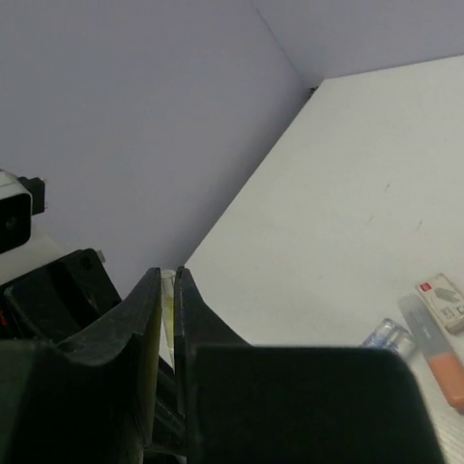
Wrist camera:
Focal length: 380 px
In the direction the gripper is pointing, how far off is the small eraser? In centimeters, please.
Roughly 9.4 centimetres.
gap between jaw tips and the orange highlighter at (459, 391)? In centimeters, please.
About 31.7 centimetres from the orange highlighter.
For alignment with the small eraser, is a rightward move of the end effector required? Write 1 for yes and 0 for no.
1
